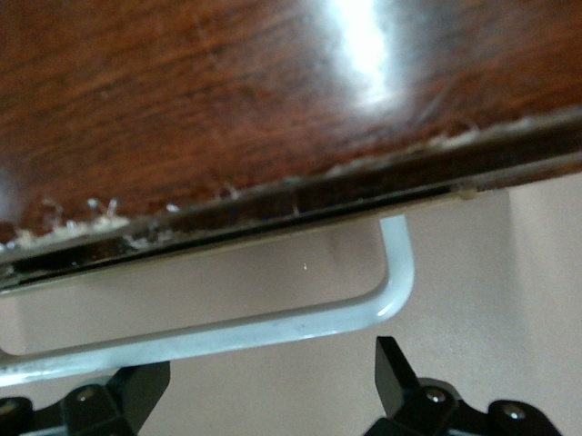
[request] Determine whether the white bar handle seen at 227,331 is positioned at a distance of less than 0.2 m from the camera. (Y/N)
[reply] Y
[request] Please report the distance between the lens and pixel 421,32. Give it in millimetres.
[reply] 46 mm or so.
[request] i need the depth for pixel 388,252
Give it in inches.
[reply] Pixel 388,252 sits about 4.0 in away.
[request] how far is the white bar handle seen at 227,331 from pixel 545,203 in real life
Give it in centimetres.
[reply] Approximately 23.0 cm.
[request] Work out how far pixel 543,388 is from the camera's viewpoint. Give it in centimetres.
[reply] About 22.9 cm from the camera.
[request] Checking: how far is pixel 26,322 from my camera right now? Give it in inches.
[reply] I'd say 11.8 in.
